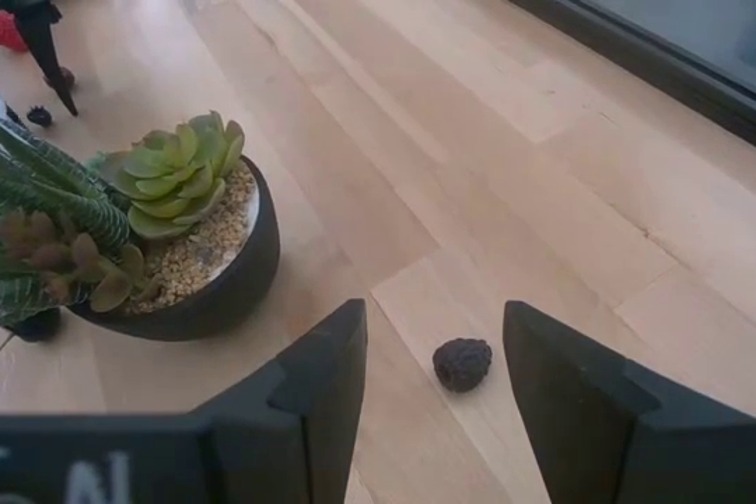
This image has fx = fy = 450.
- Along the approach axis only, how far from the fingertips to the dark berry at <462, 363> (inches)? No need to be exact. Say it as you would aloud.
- Three inches.
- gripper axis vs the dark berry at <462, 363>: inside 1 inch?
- No.
